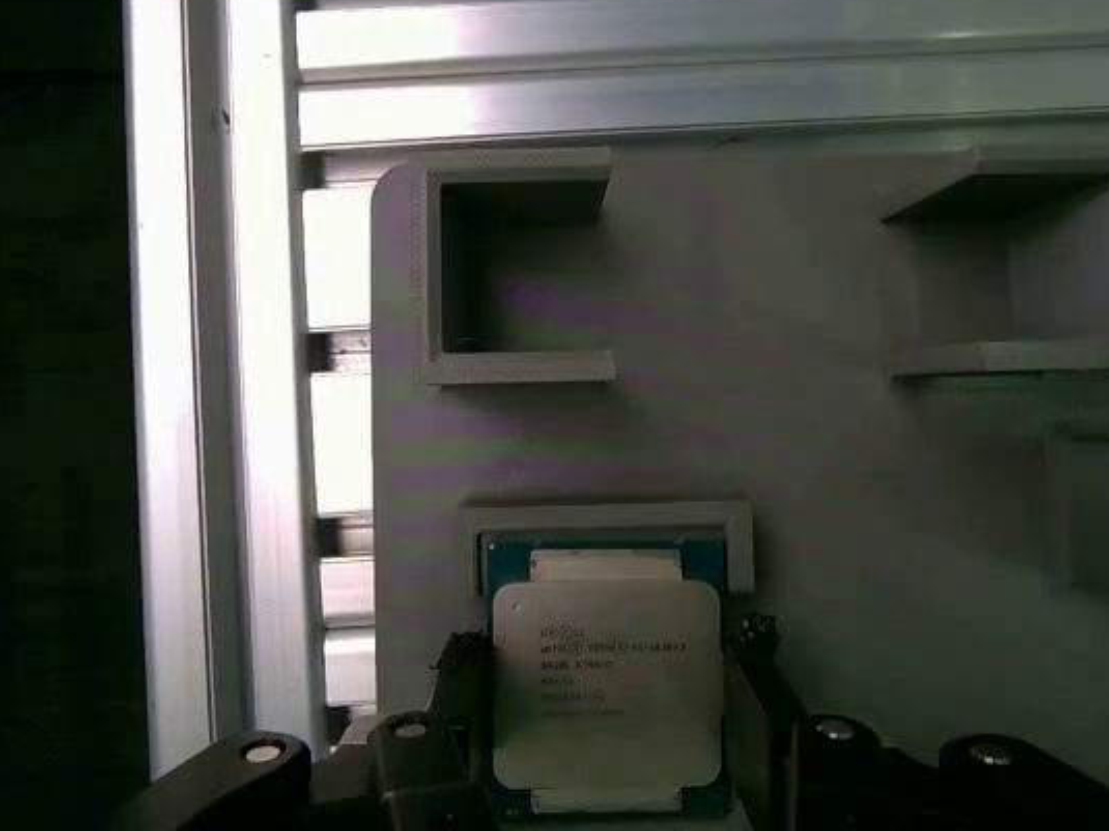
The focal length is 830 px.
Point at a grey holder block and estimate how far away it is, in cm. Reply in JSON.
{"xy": [1039, 251], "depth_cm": 16.1}
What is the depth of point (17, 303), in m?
1.003
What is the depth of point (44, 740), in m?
0.979
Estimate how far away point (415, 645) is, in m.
0.169
